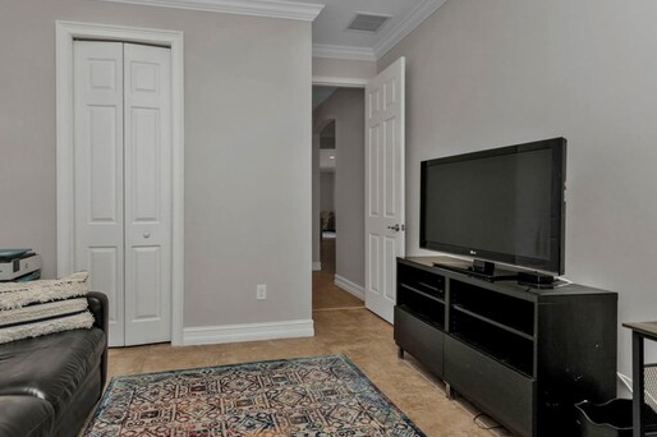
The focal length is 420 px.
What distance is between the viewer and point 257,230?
3485 mm

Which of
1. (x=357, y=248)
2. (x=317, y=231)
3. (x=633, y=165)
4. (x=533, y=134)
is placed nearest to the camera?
(x=633, y=165)

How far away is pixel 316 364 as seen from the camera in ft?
9.49

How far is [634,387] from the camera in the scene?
1346 millimetres

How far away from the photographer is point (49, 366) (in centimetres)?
163

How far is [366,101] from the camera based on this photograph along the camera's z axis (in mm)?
4191

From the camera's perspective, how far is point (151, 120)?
3.28m

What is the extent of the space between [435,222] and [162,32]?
2.52 meters

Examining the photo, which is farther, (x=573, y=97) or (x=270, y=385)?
(x=270, y=385)

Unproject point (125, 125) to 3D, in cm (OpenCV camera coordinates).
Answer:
(-157, -72, 322)

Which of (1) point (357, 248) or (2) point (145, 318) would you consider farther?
(1) point (357, 248)

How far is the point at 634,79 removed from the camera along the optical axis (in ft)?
5.98

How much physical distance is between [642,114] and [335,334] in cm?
263

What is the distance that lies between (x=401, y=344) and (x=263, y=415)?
116 centimetres

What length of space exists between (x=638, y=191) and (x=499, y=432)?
127 centimetres

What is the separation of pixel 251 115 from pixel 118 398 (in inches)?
87.5

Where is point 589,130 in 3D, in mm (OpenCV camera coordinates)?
(1241, -417, 2035)

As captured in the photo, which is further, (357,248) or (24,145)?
(357,248)

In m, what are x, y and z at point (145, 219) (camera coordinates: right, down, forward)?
(-1.44, 0.00, 3.29)

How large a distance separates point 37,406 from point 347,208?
4415 mm

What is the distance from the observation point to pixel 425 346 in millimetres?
2644

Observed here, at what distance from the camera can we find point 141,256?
3287mm

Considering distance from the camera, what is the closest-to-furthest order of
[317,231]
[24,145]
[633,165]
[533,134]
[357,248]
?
1. [633,165]
2. [533,134]
3. [24,145]
4. [357,248]
5. [317,231]
